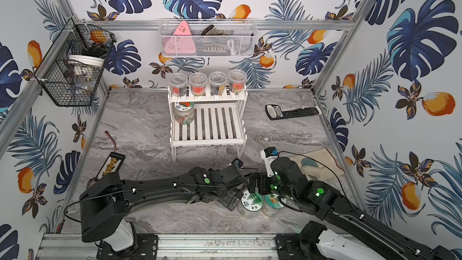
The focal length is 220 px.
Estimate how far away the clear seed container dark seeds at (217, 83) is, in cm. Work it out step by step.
Endpoints: (217, 71), (217, 95)
True size ≈ 8.6 cm
Size in pixels = 95 - 71 = 24 px
Depth = focal length * true size / size in pixels = 220 * 8.6 / 24 = 78.8 cm
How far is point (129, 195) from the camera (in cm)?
44.9
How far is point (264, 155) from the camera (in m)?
0.729
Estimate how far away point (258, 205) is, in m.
0.773
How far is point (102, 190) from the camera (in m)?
0.441
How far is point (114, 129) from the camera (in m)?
1.078
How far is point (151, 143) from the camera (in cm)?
102.8
